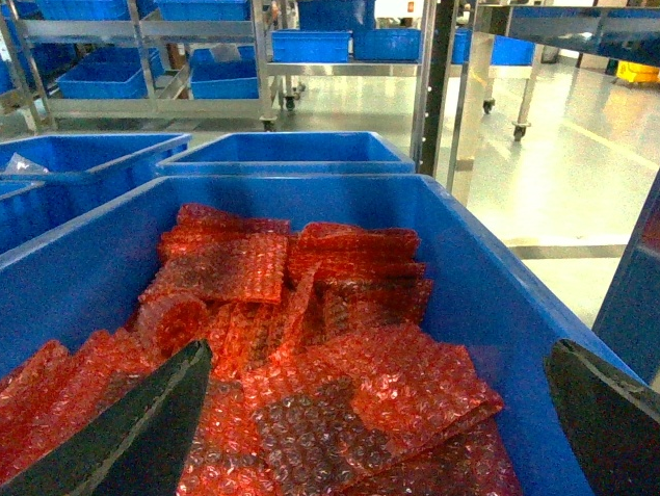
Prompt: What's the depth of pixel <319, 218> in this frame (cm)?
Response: 55.6 centimetres

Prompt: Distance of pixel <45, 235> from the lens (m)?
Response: 0.326 metres

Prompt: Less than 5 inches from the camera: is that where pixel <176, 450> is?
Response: Yep

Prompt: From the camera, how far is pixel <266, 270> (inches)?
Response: 16.6 inches

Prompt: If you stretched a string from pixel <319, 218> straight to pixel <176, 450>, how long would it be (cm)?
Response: 48.1 centimetres

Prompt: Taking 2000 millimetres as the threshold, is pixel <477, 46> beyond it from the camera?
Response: Nope

